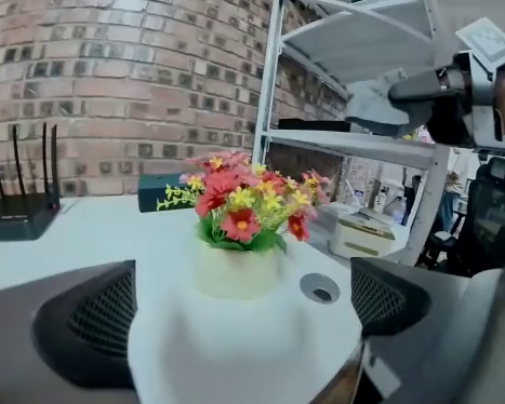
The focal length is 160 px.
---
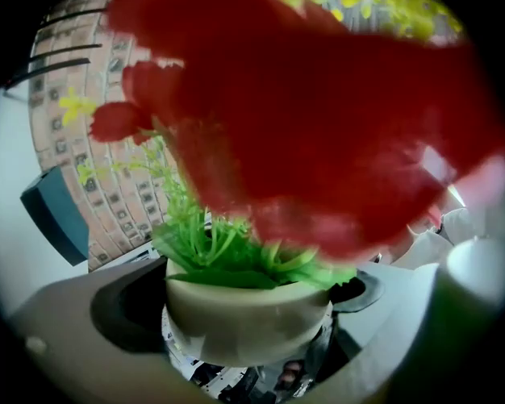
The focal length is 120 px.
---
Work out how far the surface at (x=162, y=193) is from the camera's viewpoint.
43.1cm

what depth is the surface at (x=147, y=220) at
42.5cm

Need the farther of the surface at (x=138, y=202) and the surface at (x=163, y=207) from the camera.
the surface at (x=163, y=207)

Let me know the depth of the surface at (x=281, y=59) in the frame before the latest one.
58.1cm

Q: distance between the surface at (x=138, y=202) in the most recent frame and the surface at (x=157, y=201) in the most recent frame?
8.0cm

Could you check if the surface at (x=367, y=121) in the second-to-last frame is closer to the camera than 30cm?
yes

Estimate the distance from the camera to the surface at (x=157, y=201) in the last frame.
43.2cm

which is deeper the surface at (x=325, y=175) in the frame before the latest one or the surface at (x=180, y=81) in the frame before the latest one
the surface at (x=325, y=175) in the frame before the latest one

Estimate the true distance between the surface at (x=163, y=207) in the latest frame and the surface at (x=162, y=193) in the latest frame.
7.4cm

